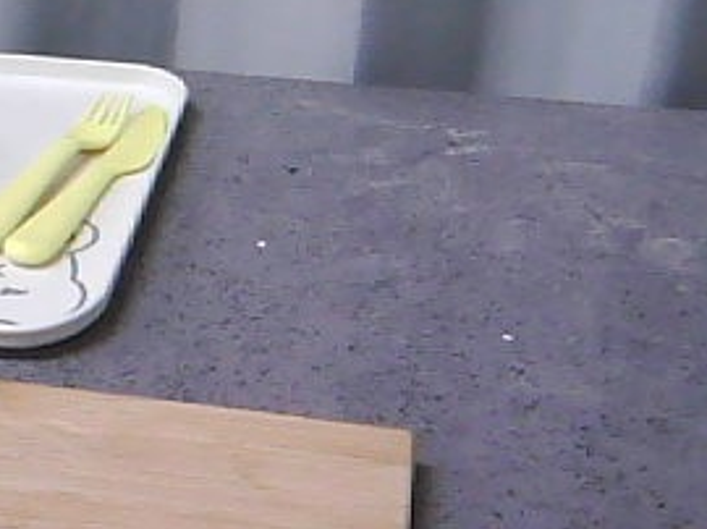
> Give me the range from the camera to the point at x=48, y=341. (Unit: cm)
about 47.3 centimeters
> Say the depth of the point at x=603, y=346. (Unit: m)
about 0.507 meters
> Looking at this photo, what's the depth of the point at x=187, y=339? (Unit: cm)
about 49.1 centimeters
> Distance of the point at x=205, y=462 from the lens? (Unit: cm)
about 39.9 centimeters
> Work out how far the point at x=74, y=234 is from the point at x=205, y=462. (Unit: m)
about 0.178 meters
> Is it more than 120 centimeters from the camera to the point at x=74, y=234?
no
